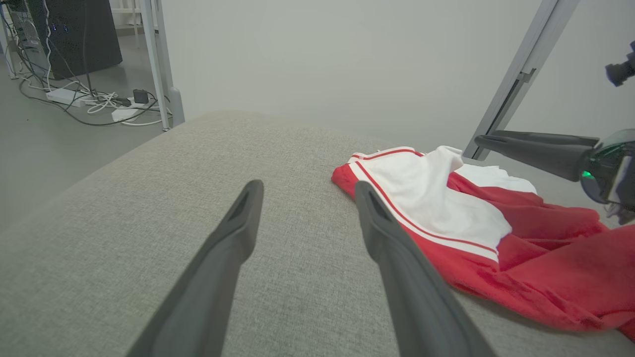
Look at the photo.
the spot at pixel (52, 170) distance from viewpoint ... 887 mm
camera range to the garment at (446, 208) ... 245 mm
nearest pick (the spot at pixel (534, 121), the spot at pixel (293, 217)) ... The spot at pixel (293, 217)
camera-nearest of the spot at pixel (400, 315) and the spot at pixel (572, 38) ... The spot at pixel (400, 315)
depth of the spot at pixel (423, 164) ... 274 mm
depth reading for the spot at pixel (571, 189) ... 371 mm
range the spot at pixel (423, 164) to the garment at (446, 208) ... 55 mm
